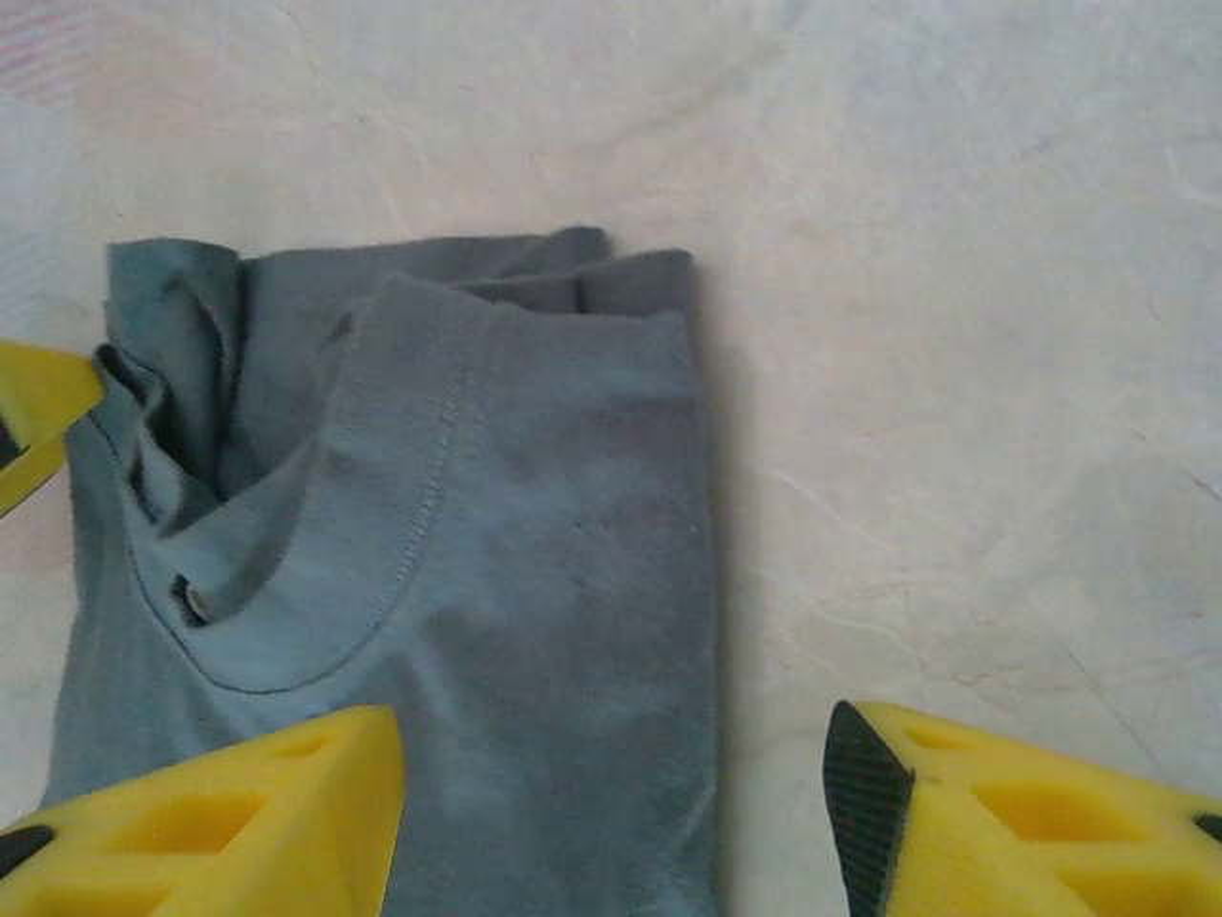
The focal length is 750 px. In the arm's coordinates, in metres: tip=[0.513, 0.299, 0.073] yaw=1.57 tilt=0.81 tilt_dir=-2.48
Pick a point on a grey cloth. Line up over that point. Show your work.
Grey cloth: at (396, 476)
Spot straight below the gripper: (777, 685)
Offset right in the image ≈ -0.070 m
Offset up in the image ≈ 0.042 m
Image right, in the arm's axes = (cos(yaw), sin(yaw)) = (cos(1.57), sin(1.57)) = (0.001, 1.000)
Image up, in the arm's axes = (-sin(yaw), cos(yaw)) = (-1.000, 0.001)
Move = offset right × image right + offset up × image up = -0.070 × (0.001, 1.000) + 0.042 × (-1.000, 0.001) = (-0.042, -0.070) m
Goal = tip + move = (0.513, 0.299) + (-0.042, -0.070) = (0.471, 0.229) m
Distance to move = √((-0.042)² + (-0.070)²) = 0.082 m
Lined up before moving (within 0.02 m)? 0.082 ≥ 0.02, so no
